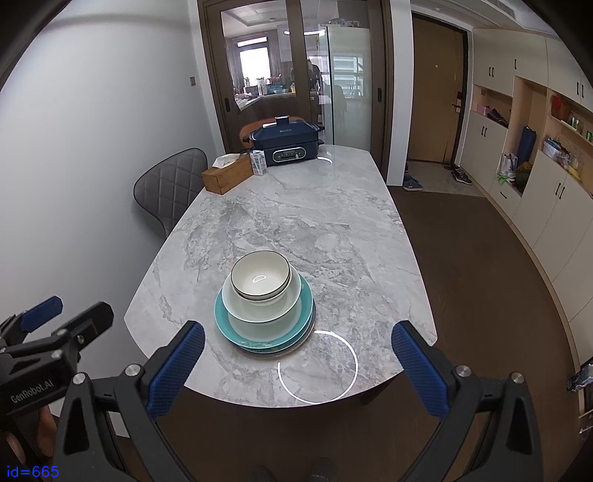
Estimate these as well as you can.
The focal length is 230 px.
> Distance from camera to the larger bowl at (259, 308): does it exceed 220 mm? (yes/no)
Yes.
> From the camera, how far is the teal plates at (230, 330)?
Around 425 mm.
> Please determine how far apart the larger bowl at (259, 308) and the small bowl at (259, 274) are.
My estimate is 69 mm.
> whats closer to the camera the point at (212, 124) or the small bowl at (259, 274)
The nearer one is the small bowl at (259, 274).
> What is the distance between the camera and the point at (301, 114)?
The point at (301, 114) sits about 1726 mm away.
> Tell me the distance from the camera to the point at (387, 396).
Depth: 929 mm.
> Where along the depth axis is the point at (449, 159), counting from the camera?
Depth: 2664 mm.
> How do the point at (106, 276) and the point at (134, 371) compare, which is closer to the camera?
The point at (134, 371), I think.
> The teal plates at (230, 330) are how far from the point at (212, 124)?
Around 2012 mm, point to point.
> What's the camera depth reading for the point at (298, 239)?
Around 642 mm.
